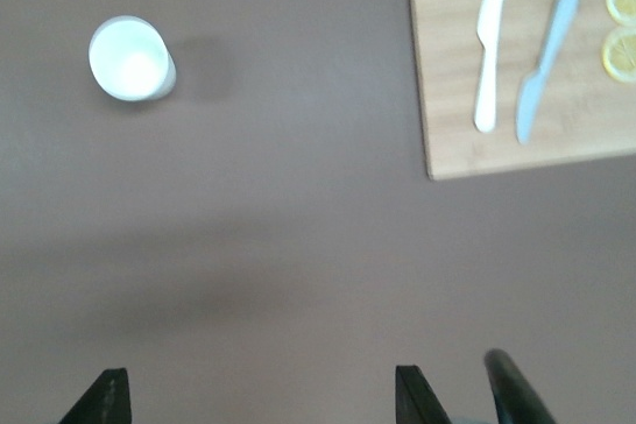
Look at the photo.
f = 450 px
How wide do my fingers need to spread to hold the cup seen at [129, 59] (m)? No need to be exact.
0.08 m

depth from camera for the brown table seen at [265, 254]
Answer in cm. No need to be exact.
55 cm

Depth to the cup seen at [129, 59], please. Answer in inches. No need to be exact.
19 in

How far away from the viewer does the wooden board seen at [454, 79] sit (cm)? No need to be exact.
52 cm

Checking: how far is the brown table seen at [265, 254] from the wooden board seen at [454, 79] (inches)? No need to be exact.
12 in

